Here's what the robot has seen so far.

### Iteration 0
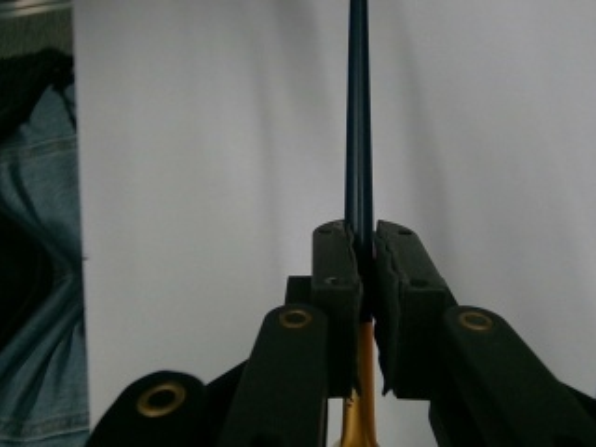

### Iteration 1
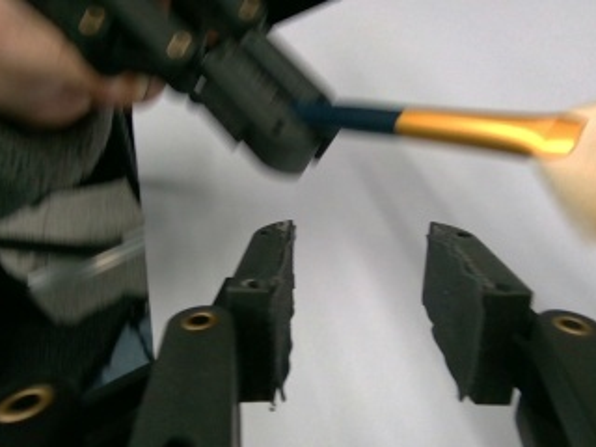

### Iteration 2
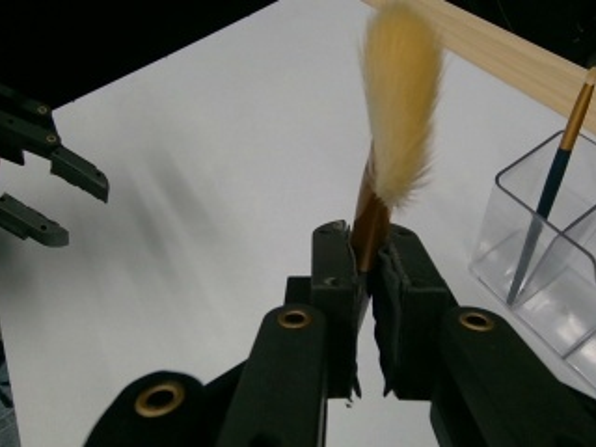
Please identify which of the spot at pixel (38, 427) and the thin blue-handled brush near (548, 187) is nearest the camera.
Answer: the thin blue-handled brush near (548, 187)
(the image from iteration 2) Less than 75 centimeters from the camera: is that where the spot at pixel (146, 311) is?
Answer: yes
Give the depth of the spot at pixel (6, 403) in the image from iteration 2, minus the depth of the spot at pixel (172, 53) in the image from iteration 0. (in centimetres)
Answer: 14.2 centimeters
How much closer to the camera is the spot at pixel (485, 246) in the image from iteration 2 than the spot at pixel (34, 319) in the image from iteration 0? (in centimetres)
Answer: 4.7 centimeters
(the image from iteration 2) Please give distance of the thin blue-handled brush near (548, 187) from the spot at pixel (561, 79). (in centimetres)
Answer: 26.4 centimeters
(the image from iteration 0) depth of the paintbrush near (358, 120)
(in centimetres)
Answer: 9.5 centimeters
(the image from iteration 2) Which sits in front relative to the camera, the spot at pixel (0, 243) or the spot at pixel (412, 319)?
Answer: the spot at pixel (412, 319)
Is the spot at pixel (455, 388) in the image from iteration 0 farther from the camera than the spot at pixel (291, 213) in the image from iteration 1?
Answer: no
